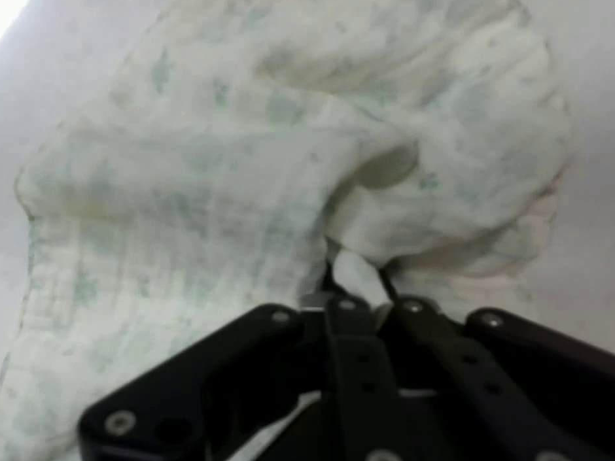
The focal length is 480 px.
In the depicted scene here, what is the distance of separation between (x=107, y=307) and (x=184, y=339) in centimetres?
3.3

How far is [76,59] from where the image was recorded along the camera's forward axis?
0.153 metres

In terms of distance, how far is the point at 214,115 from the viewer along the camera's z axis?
15.0 cm

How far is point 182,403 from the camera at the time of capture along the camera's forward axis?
0.089 metres

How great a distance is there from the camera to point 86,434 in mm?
77

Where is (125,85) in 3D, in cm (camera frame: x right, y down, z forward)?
(-5.9, -4.8, 15.3)

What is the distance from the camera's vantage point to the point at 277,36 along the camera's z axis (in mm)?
147

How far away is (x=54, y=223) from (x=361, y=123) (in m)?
0.110

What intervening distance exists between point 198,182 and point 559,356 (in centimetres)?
10.6

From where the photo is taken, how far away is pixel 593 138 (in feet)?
0.573

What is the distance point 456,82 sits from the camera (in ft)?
0.515

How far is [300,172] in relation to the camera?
0.144 metres

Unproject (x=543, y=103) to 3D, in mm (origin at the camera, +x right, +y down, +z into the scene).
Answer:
(75, -41, 161)

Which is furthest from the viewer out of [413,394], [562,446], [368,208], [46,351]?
[46,351]

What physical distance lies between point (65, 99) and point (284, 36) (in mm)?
76

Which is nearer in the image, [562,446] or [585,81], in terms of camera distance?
[562,446]

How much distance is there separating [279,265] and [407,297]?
0.040 metres

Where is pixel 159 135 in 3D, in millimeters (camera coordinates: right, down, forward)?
(-48, -31, 152)

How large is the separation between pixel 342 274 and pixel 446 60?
0.076 metres

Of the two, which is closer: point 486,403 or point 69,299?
point 486,403

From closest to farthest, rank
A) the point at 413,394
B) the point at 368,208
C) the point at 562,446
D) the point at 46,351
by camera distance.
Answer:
the point at 562,446 → the point at 413,394 → the point at 368,208 → the point at 46,351

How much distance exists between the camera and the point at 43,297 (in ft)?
0.551

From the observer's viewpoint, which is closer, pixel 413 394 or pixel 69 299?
pixel 413 394
